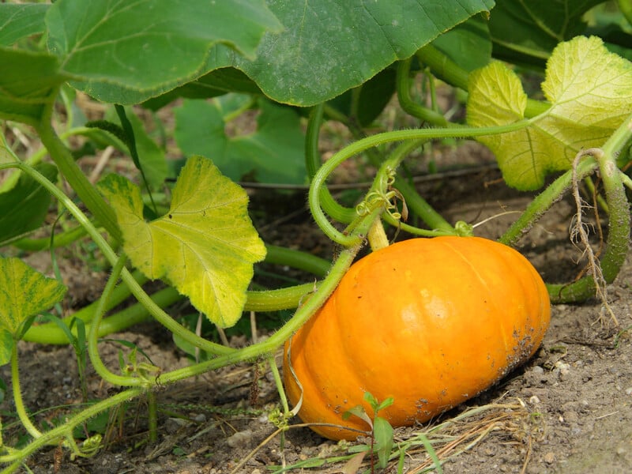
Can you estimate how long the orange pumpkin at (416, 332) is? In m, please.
About 0.229m.
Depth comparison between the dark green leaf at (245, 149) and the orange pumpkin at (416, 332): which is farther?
The dark green leaf.
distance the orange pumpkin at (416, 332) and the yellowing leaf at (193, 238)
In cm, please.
About 19.4cm.
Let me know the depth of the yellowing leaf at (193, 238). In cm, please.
About 92.9cm.
